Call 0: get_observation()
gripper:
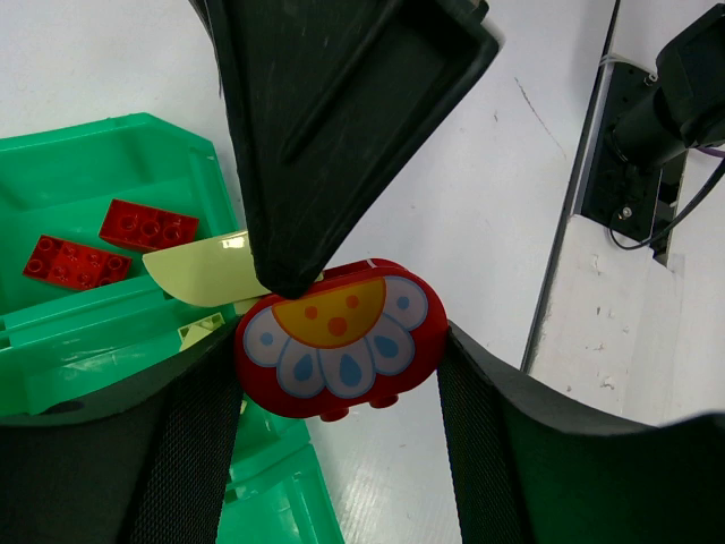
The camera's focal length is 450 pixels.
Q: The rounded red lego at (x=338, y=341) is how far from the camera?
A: Approx. 0.125 metres
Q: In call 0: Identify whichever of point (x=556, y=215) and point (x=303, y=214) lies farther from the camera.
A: Point (x=556, y=215)
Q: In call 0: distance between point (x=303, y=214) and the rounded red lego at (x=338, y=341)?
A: Approx. 0.038 metres
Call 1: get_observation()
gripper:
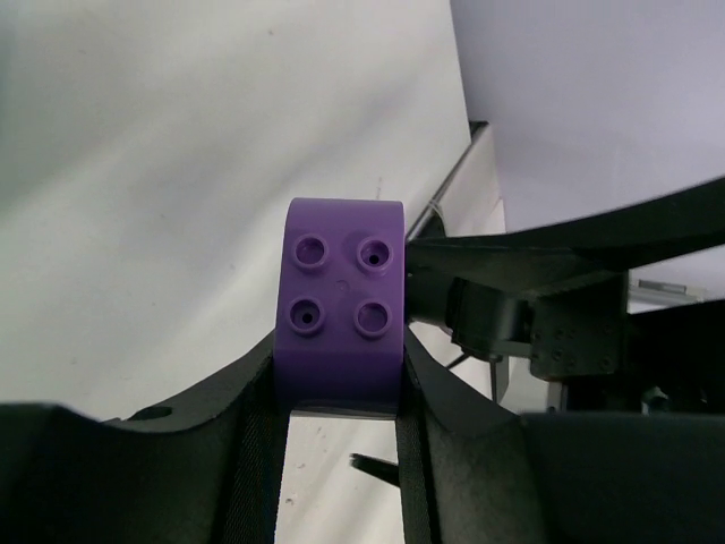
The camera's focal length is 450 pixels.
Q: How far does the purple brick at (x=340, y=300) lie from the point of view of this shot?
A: Approx. 0.111 metres
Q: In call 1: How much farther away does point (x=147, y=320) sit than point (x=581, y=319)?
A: Approx. 0.072 metres
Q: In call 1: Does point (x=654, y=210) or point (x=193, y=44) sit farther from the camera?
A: Point (x=193, y=44)
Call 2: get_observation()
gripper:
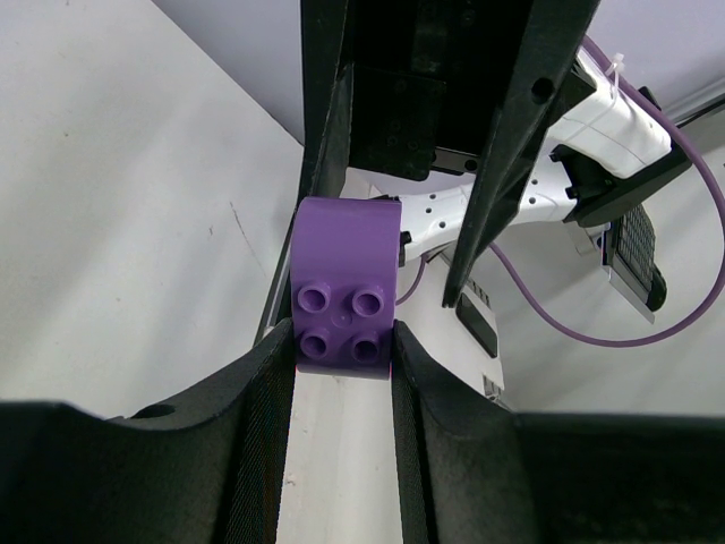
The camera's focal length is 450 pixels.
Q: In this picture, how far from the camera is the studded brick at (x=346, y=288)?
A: Approx. 0.131 metres
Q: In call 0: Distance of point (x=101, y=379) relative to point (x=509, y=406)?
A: Approx. 0.319 metres
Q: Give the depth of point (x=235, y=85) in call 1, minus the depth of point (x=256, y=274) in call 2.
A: -0.233 metres
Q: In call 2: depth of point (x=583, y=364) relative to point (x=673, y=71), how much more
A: Approx. 0.587 metres
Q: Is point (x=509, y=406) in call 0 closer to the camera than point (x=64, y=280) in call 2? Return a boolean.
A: True
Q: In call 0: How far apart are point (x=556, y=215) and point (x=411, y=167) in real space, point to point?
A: Approx. 0.149 metres
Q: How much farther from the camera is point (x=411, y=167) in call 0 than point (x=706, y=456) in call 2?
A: 0.378 metres
